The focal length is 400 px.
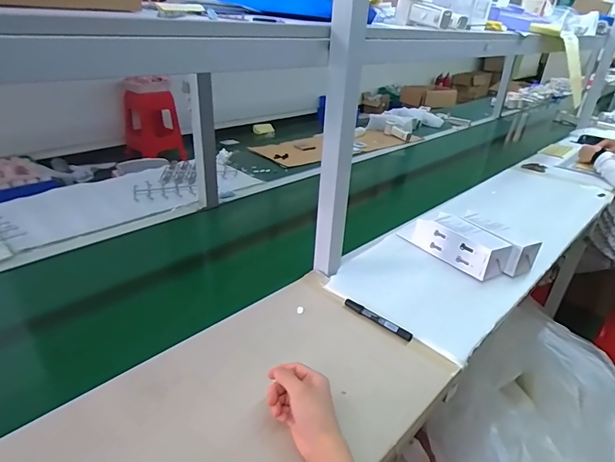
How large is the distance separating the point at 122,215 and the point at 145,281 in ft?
0.990

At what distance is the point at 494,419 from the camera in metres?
0.886

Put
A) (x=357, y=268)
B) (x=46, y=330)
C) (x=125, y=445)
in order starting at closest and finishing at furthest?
(x=125, y=445) < (x=46, y=330) < (x=357, y=268)

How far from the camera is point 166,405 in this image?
52.4 centimetres

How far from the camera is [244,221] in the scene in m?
1.279

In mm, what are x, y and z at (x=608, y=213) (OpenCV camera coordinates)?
(1114, -65, 1470)

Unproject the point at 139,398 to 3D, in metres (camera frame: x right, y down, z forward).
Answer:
(-0.225, 0.224, 0.531)

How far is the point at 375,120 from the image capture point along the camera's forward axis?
1.862 meters

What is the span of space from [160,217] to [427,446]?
2.817 feet

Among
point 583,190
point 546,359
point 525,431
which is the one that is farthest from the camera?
point 583,190

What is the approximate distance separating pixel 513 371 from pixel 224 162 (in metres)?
1.073

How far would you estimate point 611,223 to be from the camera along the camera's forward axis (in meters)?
1.463

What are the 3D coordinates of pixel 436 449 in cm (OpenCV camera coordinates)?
(28.1, 47.6, 86.7)

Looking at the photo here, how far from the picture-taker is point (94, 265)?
0.904 metres

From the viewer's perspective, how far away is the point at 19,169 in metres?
2.358

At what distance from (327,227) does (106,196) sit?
0.659m

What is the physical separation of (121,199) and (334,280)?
25.03 inches

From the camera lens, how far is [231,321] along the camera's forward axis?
67.6cm

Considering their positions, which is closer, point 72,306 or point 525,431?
point 72,306

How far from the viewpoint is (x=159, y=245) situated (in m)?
1.018

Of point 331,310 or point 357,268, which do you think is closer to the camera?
point 331,310

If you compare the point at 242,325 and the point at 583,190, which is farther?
the point at 583,190

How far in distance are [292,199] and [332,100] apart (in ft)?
2.526
